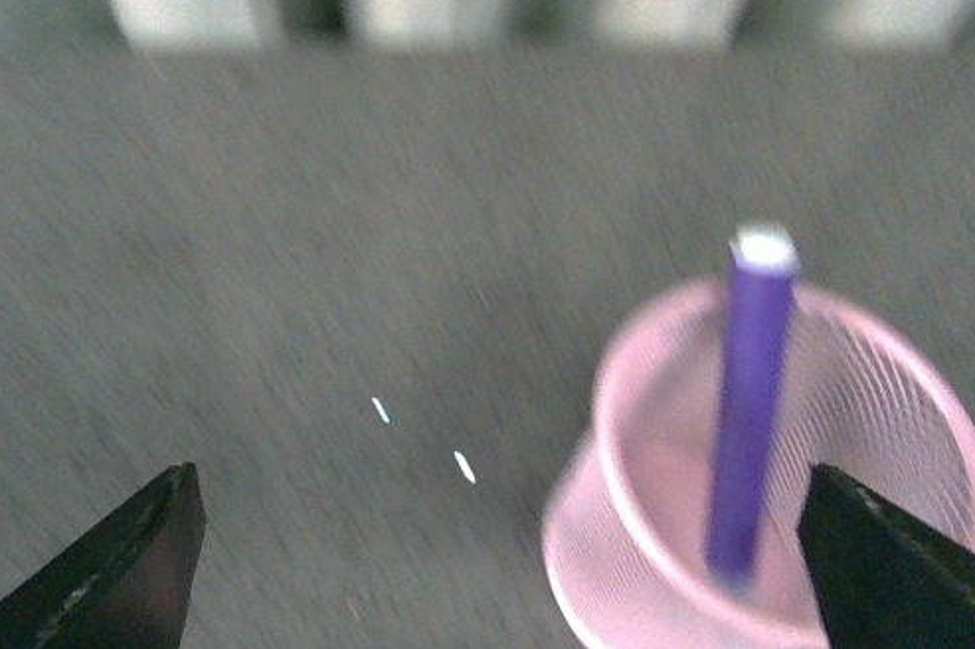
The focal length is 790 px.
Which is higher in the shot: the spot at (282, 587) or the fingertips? the fingertips
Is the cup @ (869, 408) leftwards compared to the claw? no
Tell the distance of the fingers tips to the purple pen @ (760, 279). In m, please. about 0.107 m
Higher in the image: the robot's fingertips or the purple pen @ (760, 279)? the purple pen @ (760, 279)
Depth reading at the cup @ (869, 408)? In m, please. about 0.198 m
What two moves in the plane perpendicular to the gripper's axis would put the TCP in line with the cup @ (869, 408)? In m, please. right: 0.105 m, then down: 0.047 m
